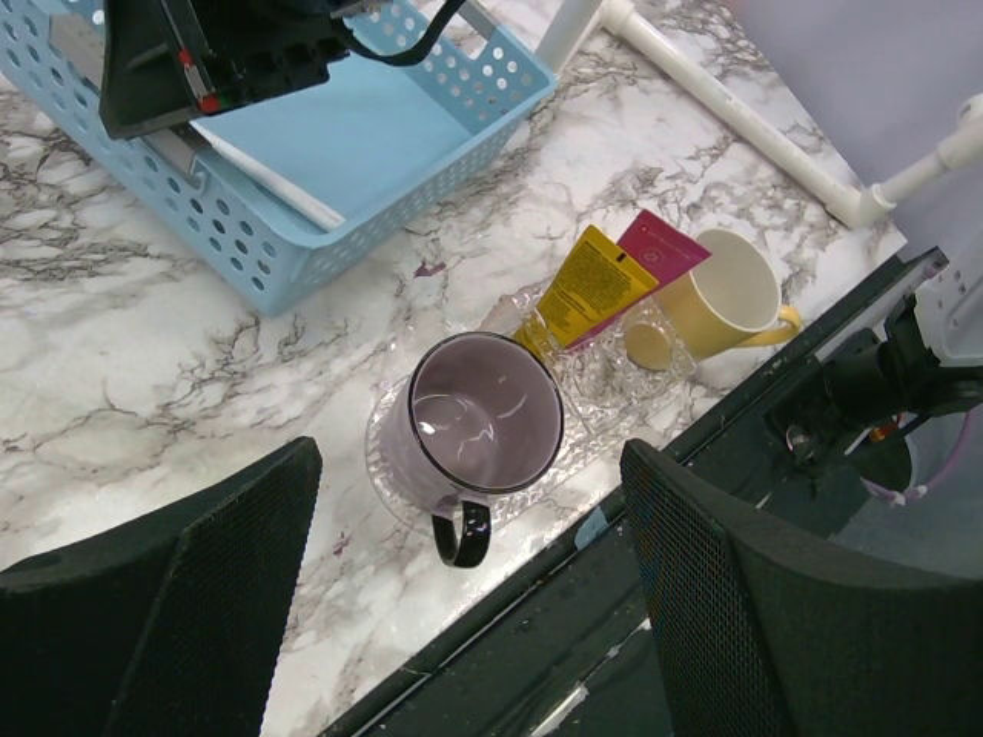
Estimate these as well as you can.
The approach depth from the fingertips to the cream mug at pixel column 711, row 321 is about 19.8 cm.
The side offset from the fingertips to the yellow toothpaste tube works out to 6.2 cm right.
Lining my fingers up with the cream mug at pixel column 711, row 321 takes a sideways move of 14.8 cm right.
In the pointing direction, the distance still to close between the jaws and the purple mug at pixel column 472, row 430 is 14.5 cm.
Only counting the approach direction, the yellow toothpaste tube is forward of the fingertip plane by 16.4 cm.
